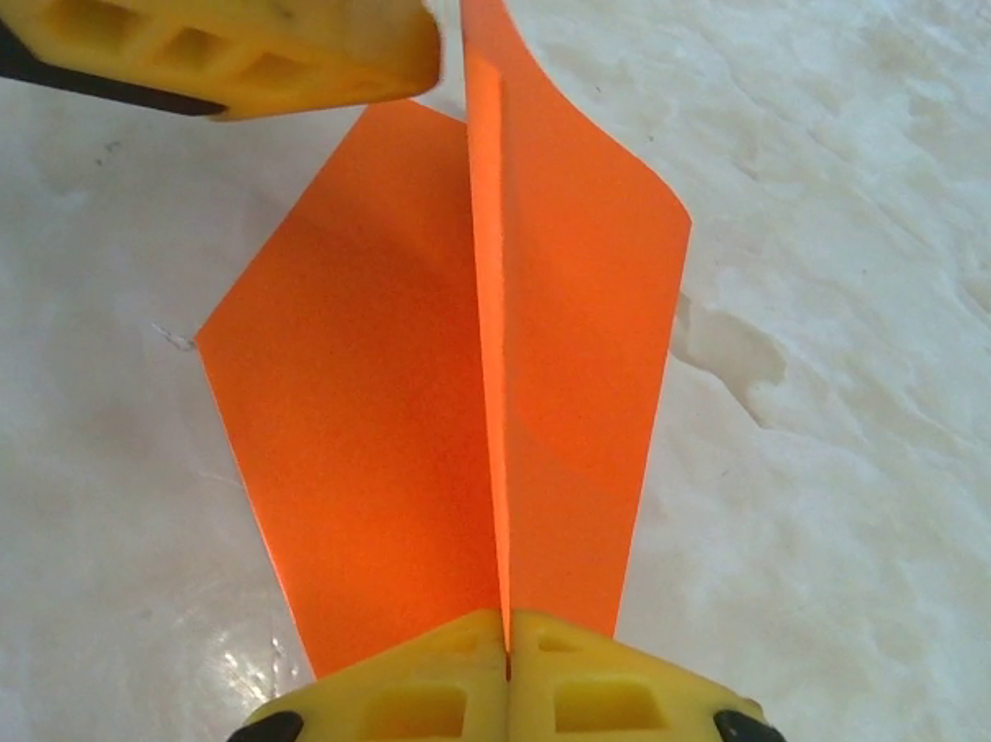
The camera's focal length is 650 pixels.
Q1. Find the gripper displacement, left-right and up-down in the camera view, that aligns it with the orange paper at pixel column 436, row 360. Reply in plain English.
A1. 1.5 centimetres to the left and 1.8 centimetres up to line up with the orange paper at pixel column 436, row 360.

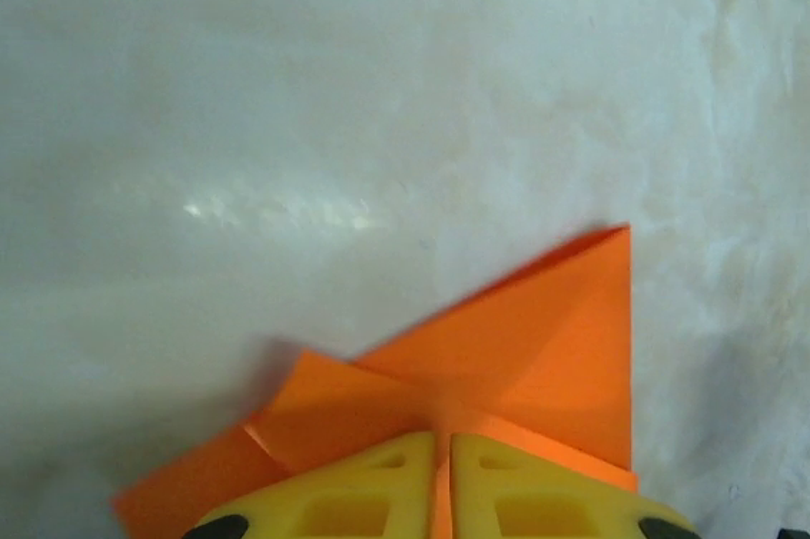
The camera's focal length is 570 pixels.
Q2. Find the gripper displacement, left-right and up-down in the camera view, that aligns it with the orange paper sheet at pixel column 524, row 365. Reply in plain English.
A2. 1.5 centimetres to the right and 0.8 centimetres up to line up with the orange paper sheet.

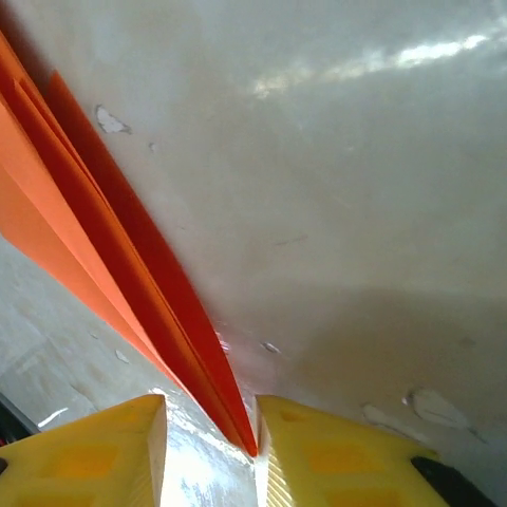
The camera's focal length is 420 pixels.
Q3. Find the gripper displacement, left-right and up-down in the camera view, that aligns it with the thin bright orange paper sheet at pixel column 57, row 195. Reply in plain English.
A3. 3.7 centimetres to the left and 4.2 centimetres up to line up with the thin bright orange paper sheet.

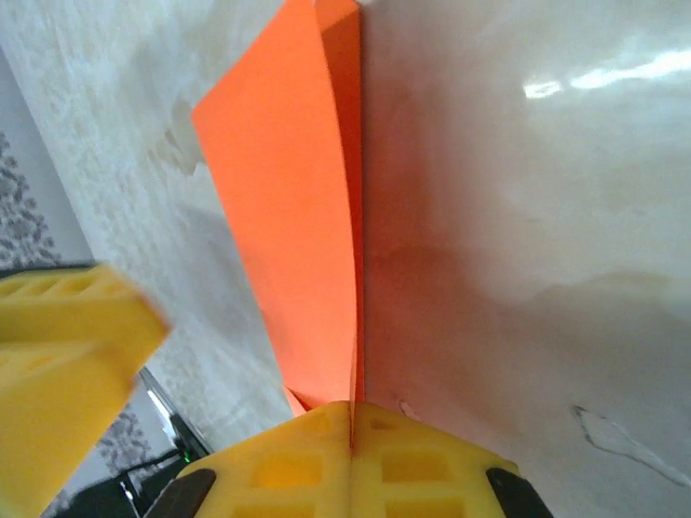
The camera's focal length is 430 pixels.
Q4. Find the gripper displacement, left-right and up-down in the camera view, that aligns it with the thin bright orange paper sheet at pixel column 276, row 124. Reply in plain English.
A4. 1.8 centimetres to the left and 5.8 centimetres up to line up with the thin bright orange paper sheet.

